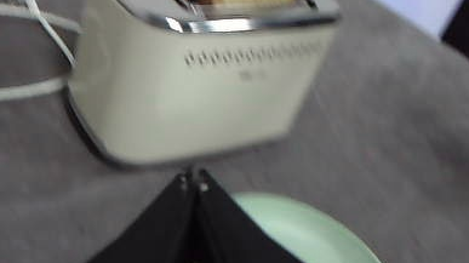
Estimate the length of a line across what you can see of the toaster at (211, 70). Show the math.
Physical size ≈ 24.9 cm
Edge pixels: (76, 48), (309, 87)
Apparent size = √((309 − 76)² + (87 − 48)²) = 236 px
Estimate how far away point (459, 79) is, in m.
0.951
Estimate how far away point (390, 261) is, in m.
0.542
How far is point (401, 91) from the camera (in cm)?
85.2
